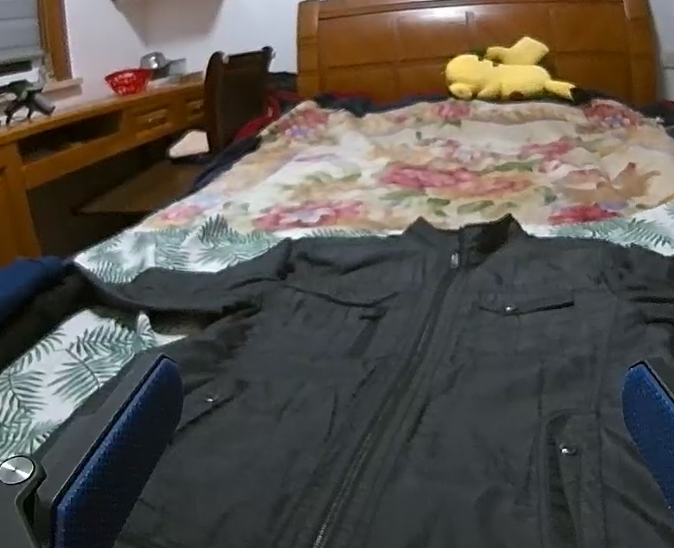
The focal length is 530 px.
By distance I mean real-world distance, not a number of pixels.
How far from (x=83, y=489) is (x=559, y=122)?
168.7 centimetres

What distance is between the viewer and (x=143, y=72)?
1982 millimetres

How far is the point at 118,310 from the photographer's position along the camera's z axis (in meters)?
0.676

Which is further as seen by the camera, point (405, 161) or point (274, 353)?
point (405, 161)

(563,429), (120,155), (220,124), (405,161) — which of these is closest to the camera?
(563,429)

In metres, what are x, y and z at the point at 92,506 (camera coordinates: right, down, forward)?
(-0.042, 0.040, 0.077)

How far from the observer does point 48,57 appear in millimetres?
1784

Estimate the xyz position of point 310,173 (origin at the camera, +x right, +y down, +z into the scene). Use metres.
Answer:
(-0.069, -0.250, 1.320)

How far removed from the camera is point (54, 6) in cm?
171.6

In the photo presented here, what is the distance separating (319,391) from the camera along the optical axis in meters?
0.475

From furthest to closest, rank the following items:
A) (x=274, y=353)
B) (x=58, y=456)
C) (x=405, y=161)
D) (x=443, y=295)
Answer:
(x=405, y=161) > (x=443, y=295) > (x=274, y=353) > (x=58, y=456)

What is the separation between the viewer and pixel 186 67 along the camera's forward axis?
7.604 ft

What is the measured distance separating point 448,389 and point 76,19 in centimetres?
217.0

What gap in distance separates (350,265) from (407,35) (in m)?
1.514

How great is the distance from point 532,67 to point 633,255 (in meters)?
1.397

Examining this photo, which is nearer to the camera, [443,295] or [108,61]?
[443,295]

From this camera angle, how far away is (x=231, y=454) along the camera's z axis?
0.390 meters

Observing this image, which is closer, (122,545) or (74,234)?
(122,545)

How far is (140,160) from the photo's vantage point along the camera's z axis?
1.919 m

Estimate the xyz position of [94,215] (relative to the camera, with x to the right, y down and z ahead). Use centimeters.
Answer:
(-78.0, -16.4, 157.8)

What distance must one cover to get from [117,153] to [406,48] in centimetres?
116.4

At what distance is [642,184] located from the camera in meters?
0.867

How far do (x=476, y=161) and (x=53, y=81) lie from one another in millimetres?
1632
